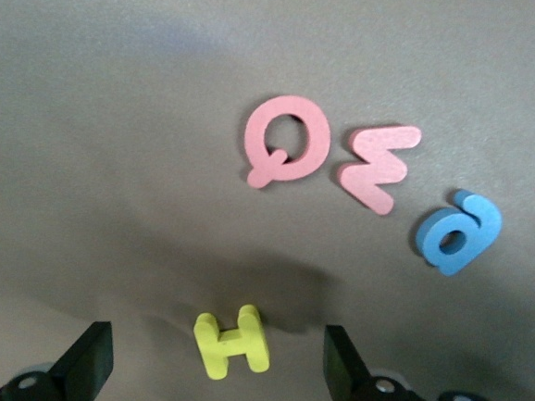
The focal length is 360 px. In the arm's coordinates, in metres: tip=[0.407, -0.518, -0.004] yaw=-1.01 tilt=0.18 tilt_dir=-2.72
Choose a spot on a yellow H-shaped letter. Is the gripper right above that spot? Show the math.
Yellow H-shaped letter: pixel (217, 345)
Spot straight below the gripper: (219, 342)
Error right in the picture ≈ -0.001 m
Error up in the picture ≈ 0.001 m
Picture right, in the arm's axes = (cos(yaw), sin(yaw)) = (cos(-1.01), sin(-1.01)) = (0.532, -0.847)
Picture up, in the arm's axes = (-sin(yaw), cos(yaw)) = (0.847, 0.532)
Move = error right * picture right + error up * picture up = -0.001 * (0.532, -0.847) + 0.001 * (0.847, 0.532) = (0.000, 0.001) m
Goal = tip + move = (0.407, -0.518) + (0.000, 0.001) = (0.407, -0.517) m
Length of the move = sqrt(0.000^2 + 0.001^2) = 0.001 m
Lined up (within 0.02 m)? 0.001 < 0.02, so yes
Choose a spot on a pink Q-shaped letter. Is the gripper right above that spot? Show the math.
Pink Q-shaped letter: pixel (270, 168)
Spot straight below the gripper: (219, 342)
Error right in the picture ≈ 0.023 m
Error up in the picture ≈ 0.081 m
Picture right, in the arm's axes = (cos(yaw), sin(yaw)) = (cos(-1.01), sin(-1.01)) = (0.532, -0.847)
Picture up, in the arm's axes = (-sin(yaw), cos(yaw)) = (0.847, 0.532)
Move = error right * picture right + error up * picture up = 0.023 * (0.532, -0.847) + 0.081 * (0.847, 0.532) = (0.081, 0.024) m
Goal = tip + move = (0.407, -0.518) + (0.081, 0.024) = (0.488, -0.494) m
Length of the move = sqrt(0.081^2 + 0.024^2) = 0.084 m
Lined up (within 0.02 m)? 0.084 >= 0.02, so no
